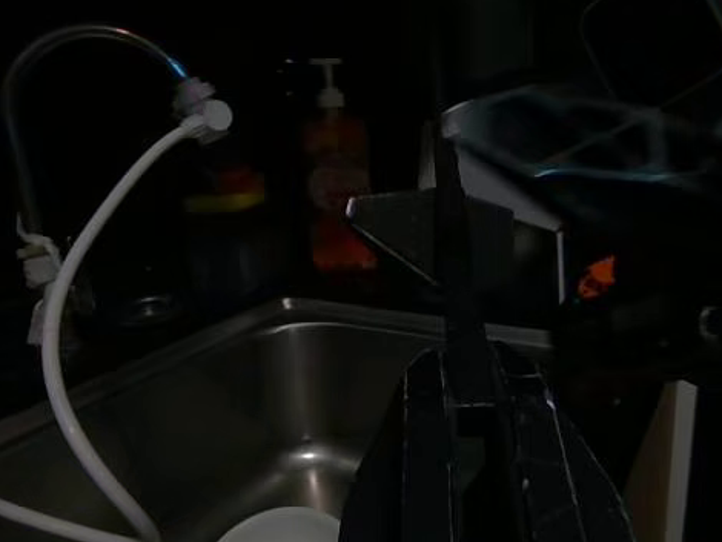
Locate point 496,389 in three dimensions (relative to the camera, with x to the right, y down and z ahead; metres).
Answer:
(0.018, 0.016, 0.083)

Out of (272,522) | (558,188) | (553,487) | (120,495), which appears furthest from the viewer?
(272,522)

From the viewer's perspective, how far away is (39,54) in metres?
0.543

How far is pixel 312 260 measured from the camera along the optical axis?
2.702 ft

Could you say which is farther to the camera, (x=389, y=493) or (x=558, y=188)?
(x=558, y=188)

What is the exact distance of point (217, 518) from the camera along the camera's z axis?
0.659 metres

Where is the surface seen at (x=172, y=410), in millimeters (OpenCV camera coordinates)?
(-183, 137, 627)

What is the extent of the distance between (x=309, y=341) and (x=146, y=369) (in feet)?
0.625

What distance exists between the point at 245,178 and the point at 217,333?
0.188 m

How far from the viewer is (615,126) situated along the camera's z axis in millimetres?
113

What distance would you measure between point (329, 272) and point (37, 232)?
13.50 inches

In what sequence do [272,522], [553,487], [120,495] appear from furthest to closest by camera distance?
[272,522]
[120,495]
[553,487]

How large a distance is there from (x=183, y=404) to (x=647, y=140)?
59.2cm

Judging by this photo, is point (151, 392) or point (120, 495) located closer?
point (120, 495)

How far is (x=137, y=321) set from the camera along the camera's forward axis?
0.672 metres

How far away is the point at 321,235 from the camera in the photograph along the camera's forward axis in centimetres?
80.5

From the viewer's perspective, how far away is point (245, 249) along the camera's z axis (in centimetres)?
76.1

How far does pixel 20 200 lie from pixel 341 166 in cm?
35.9

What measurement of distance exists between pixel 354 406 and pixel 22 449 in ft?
1.107

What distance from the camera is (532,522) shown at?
0.213 ft

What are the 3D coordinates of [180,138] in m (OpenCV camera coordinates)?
(-0.161, -0.118, 0.579)

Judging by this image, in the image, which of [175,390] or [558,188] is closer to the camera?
[558,188]

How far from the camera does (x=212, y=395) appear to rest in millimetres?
666
